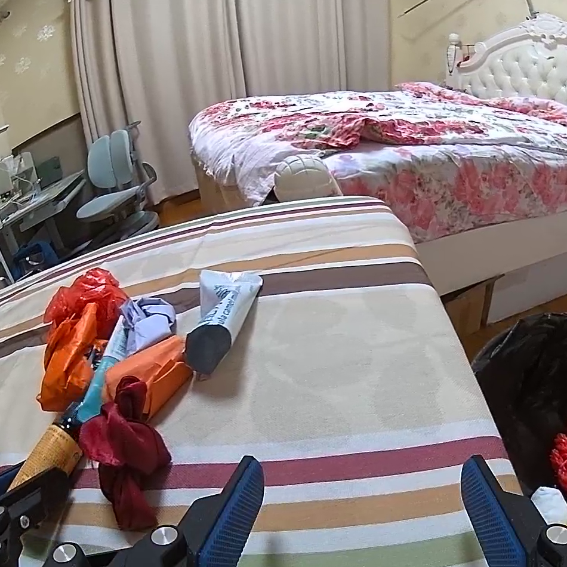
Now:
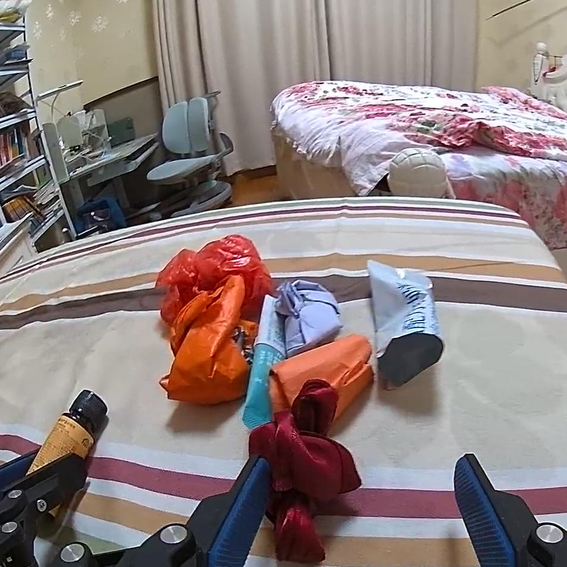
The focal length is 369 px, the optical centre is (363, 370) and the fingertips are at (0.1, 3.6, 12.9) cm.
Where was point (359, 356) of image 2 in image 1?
[173, 355]
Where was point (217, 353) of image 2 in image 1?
[70, 368]
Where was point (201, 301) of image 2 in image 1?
[64, 328]
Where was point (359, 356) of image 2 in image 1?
[173, 354]
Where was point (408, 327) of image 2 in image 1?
[201, 322]
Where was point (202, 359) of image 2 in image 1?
[59, 374]
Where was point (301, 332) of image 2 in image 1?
[135, 342]
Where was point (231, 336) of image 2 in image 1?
[83, 353]
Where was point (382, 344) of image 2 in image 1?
[186, 341]
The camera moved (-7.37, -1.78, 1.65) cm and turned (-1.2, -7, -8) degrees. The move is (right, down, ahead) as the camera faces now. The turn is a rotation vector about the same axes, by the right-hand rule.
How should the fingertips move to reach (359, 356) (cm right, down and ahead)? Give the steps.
Match in image 1: (173, 355)
Lens distortion: too large to triangulate
Estimated depth ≈ 16.5 cm
Right of the camera = (x - centre x) × depth / focal length = (359 - 363) × 16.5 / 369 = -0.2 cm
Down from the camera = (y - centre y) × depth / focal length = (356 - 370) × 16.5 / 369 = -0.6 cm
From the fingertips = (right, down, depth) - fingertips = (-0.2, -0.6, 16.5) - (0.1, 3.6, 12.9) = (-0.3, -4.2, 3.6) cm
Between the fingers? no
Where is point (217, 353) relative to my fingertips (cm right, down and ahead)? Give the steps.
Match in image 1: (70, 368)
Lens distortion: too large to triangulate
Estimated depth ≈ 15.7 cm
Right of the camera ≈ -6.6 cm
Down from the camera ≈ -0.8 cm
From the fingertips = (right, down, depth) - fingertips = (-6.6, -0.8, 15.7) - (0.1, 3.6, 12.9) = (-6.7, -4.4, 2.8) cm
Between the fingers? no
